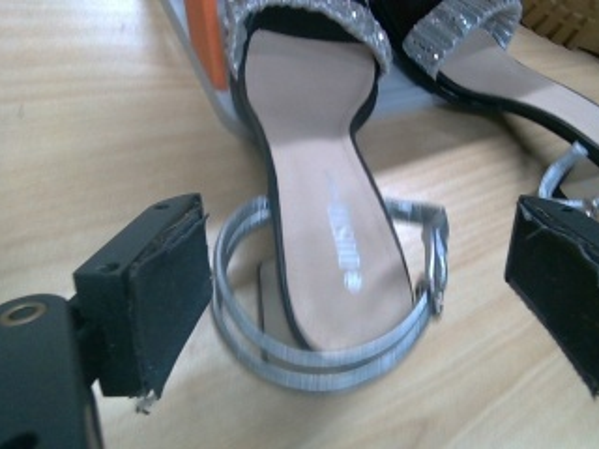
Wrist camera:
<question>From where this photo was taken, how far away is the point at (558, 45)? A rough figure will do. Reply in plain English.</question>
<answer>Somewhere near 391 millimetres.</answer>
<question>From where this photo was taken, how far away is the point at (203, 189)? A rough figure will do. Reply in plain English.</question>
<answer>Somewhere near 208 millimetres.</answer>
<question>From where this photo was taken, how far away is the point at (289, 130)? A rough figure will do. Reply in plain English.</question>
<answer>Somewhere near 189 millimetres.</answer>
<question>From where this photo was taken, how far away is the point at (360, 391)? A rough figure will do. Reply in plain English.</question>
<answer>Somewhere near 183 millimetres.</answer>
